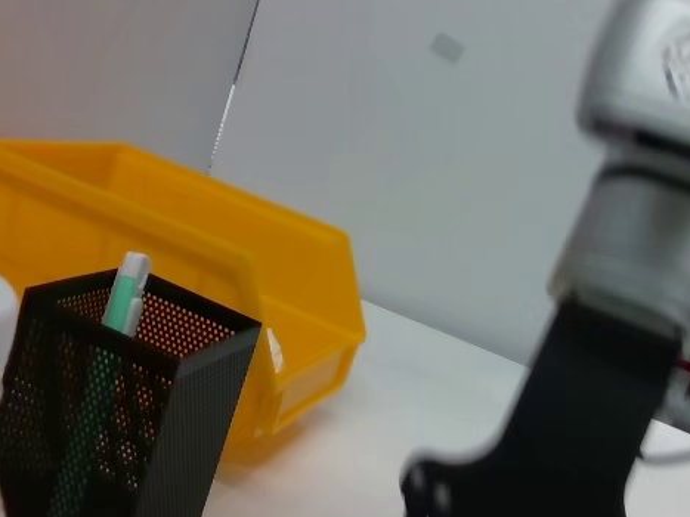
Of point (98, 265) and point (28, 353), the camera is closer to point (28, 353).
The distance from the camera to point (407, 393) is 692 mm.
Between point (393, 361) and point (274, 228), the one closer to the camera is point (274, 228).
The vector from point (407, 393) to point (40, 443) has a length of 375 mm.
The distance between the camera and point (180, 231) comes out to 474 mm.
The real-world distance between point (28, 353) and point (274, 228) is approximately 260 mm.
From the viewpoint of this photo, point (40, 443) is 357 mm away.
The vector from point (393, 361) to point (98, 265) has a length of 319 mm.
